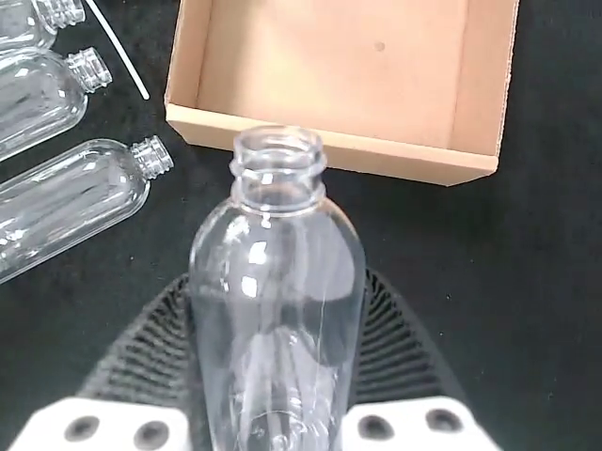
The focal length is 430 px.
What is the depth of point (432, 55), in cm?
24.9
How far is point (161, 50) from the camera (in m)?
0.241
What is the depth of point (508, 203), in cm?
25.2
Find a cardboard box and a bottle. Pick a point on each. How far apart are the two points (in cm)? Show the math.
Cardboard box: at (400, 82), depth: about 24.7 cm
Bottle: at (95, 185), depth: about 21.1 cm
Offset in the image plane: about 17.1 cm
Depth offset = 24.7 - 21.1 = 3.6 cm
Straight-line distance = sqrt(offset in the image plane^2 + depth offset^2) = sqrt(17.1^2 + 3.6^2) = 17.5 cm
